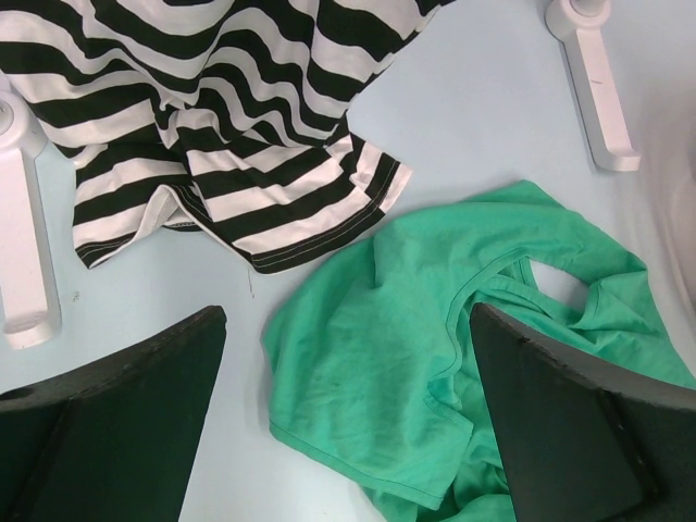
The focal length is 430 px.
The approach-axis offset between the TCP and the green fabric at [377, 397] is 4.0 cm.
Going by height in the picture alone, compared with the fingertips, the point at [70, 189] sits higher.
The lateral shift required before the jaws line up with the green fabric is 2.1 cm to the right.
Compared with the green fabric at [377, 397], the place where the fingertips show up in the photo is higher.
